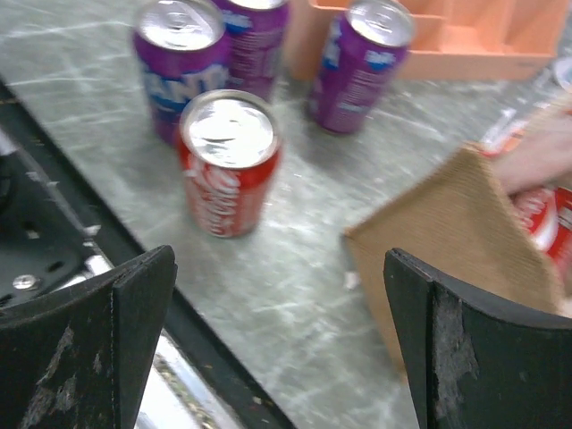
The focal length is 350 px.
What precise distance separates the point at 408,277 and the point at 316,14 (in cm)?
26.7

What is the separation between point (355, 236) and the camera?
11.64 inches

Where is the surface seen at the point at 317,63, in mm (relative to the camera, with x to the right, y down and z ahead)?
(25, -151, 355)

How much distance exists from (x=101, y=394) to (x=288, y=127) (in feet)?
0.967

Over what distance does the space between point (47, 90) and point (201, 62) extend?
0.183m

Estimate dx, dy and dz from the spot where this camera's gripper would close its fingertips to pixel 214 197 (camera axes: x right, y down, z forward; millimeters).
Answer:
(-46, -26, 68)

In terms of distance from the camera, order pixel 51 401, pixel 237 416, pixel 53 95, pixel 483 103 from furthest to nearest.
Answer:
pixel 483 103 → pixel 53 95 → pixel 237 416 → pixel 51 401

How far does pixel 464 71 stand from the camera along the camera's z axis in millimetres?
414

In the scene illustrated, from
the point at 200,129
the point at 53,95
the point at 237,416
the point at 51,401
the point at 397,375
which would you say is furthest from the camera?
the point at 53,95

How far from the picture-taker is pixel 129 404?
10.6 cm

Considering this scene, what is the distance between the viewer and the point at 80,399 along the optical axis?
83mm

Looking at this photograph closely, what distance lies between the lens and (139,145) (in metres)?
0.311

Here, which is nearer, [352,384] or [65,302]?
[65,302]

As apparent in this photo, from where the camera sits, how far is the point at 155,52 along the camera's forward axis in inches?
8.59

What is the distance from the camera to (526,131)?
7.44 inches

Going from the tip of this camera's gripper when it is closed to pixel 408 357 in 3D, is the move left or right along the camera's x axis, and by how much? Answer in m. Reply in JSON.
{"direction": "right", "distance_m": 0.042}

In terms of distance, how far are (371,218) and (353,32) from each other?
14.0cm

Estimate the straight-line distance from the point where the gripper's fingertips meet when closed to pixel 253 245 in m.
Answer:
0.152

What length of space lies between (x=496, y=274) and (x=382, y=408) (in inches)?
6.06

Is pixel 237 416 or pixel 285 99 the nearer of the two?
pixel 237 416

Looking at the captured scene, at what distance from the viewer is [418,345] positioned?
109 millimetres

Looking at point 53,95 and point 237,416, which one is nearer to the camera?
point 237,416

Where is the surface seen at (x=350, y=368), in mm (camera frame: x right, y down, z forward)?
(46, 124, 277)

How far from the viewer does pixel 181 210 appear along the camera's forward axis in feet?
0.973

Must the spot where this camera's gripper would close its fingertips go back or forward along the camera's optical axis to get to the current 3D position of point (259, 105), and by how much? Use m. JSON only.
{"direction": "forward", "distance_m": 0.064}

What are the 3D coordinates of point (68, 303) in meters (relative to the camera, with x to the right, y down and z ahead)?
(-0.054, 0.022, 0.084)

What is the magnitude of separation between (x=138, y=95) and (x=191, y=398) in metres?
0.267
